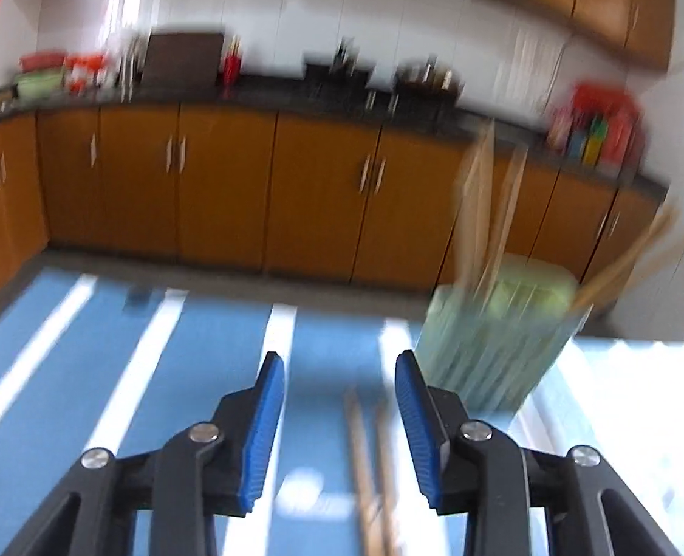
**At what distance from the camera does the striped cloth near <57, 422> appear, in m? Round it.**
0.24 m or so.

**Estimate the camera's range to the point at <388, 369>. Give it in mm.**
Its depth is about 391 mm.

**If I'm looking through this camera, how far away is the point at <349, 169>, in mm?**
About 1364 mm from the camera.

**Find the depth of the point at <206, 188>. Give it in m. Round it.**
Depth: 1.38 m.

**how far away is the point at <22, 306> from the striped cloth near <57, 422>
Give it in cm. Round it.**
It's about 20 cm.

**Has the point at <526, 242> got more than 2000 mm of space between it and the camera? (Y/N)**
N.

